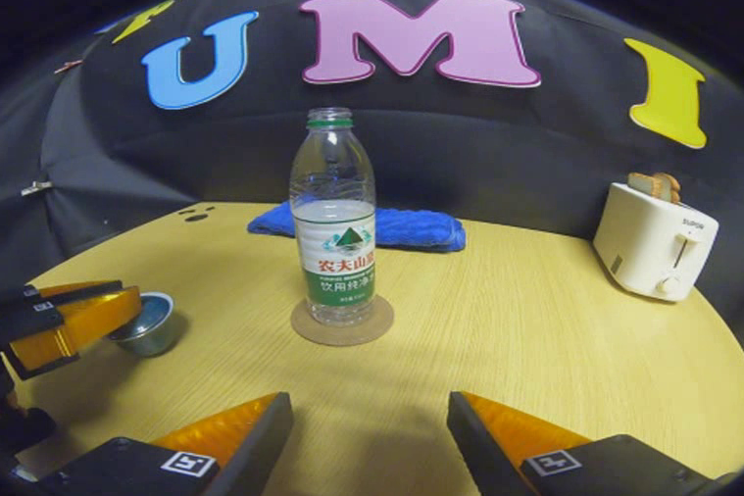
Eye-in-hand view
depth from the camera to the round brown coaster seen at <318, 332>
0.276 m
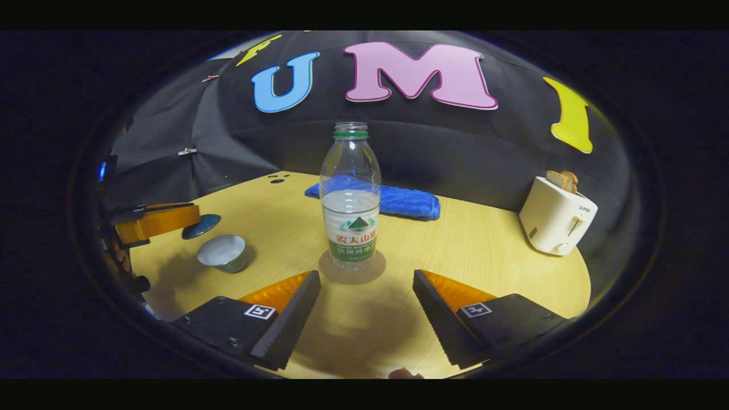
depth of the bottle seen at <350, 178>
0.158 m
